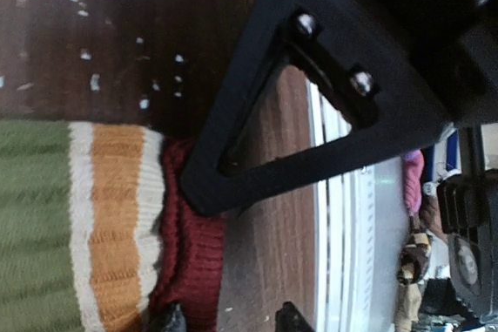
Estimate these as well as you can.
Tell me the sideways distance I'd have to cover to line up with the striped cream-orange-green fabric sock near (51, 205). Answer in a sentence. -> The arm's lateral step to align the jaws with the striped cream-orange-green fabric sock near (51, 205) is 4.6 centimeters to the left.
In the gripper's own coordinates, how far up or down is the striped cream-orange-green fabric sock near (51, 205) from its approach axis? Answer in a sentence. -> In the gripper frame, the vertical correction needed to align with the striped cream-orange-green fabric sock near (51, 205) is 5.0 centimeters up.
